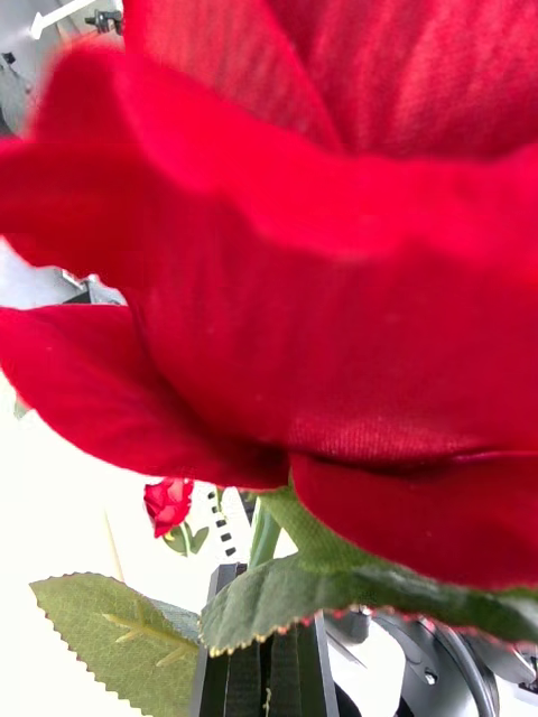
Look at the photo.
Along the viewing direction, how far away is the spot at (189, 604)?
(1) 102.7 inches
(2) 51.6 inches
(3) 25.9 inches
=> (3)
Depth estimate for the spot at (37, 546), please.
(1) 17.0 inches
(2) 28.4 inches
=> (1)
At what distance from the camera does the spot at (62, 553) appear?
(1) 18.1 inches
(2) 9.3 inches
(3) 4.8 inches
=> (1)
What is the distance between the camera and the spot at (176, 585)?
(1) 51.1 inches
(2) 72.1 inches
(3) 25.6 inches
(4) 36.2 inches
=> (3)
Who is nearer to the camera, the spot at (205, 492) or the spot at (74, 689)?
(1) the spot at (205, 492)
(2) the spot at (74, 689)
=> (2)
